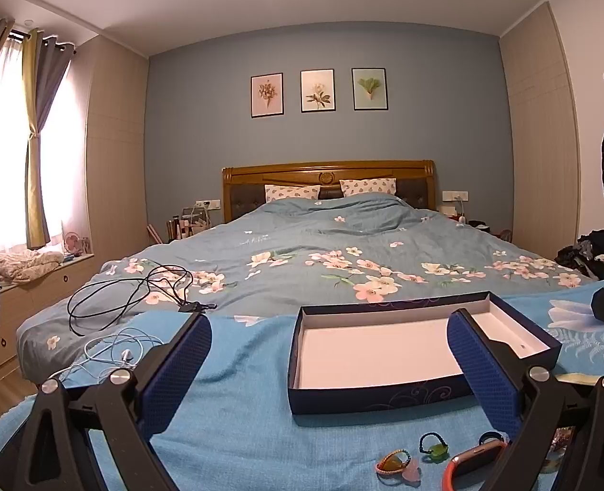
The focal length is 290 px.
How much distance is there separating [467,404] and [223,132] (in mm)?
2665

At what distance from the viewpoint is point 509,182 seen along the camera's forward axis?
2.179 meters

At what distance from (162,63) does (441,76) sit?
2752 millimetres

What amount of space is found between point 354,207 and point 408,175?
2.003ft

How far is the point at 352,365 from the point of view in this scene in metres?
0.312

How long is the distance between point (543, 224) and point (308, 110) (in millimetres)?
2194

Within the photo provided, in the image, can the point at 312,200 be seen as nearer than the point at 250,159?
Yes

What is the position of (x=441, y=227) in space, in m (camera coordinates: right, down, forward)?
(0.773, -0.094, 1.511)

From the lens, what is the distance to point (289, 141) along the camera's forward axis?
2390 mm

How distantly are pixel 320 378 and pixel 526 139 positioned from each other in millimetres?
2665

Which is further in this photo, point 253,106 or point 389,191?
point 253,106

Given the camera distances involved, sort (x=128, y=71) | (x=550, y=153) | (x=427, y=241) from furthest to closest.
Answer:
(x=128, y=71)
(x=550, y=153)
(x=427, y=241)

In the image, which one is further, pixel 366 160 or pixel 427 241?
pixel 366 160

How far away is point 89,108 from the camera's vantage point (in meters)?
1.747

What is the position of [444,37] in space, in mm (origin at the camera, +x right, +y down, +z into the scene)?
(1281, -1917, 1972)

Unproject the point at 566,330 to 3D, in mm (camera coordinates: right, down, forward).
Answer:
(364, 129, 273)

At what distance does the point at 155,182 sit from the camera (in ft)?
8.679

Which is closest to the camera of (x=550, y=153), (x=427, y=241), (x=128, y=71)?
(x=427, y=241)

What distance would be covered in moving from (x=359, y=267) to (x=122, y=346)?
0.675 meters

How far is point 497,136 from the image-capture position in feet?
6.908

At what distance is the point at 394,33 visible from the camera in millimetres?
2042

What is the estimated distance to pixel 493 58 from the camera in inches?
75.84

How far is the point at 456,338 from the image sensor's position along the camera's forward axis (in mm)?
99
